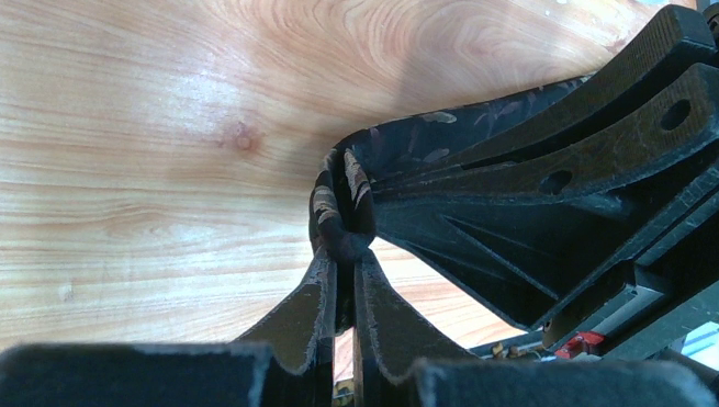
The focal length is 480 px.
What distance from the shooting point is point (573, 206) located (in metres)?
0.131

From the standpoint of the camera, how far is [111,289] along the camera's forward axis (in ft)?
0.519

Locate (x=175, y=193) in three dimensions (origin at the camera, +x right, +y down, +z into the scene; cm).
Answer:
(-6.3, -0.3, 16.2)

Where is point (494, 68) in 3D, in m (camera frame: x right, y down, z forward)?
(0.069, -0.069, 0.243)

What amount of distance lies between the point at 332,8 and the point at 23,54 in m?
0.102

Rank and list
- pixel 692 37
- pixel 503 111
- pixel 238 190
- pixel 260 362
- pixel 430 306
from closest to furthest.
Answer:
pixel 260 362 < pixel 692 37 < pixel 238 190 < pixel 503 111 < pixel 430 306

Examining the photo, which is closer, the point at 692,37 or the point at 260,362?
the point at 260,362

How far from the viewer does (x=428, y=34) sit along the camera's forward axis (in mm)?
210

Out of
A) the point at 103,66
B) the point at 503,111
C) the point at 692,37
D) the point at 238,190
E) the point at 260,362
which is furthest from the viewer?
the point at 503,111

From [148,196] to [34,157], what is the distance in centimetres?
3.5

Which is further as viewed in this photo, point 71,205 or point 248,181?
point 248,181

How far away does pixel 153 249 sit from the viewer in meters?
0.163

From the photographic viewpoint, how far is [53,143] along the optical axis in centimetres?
13.6

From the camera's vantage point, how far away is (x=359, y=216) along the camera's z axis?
0.457 feet

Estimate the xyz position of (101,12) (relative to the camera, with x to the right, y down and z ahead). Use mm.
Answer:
(-74, -55, 134)

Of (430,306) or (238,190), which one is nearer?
(238,190)

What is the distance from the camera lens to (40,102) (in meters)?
0.131

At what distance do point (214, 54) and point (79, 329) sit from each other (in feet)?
0.336

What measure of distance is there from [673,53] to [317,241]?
0.347ft

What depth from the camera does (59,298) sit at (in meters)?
0.149

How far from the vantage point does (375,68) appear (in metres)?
0.198

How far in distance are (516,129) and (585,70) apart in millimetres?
170

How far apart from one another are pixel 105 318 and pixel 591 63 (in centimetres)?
29.6
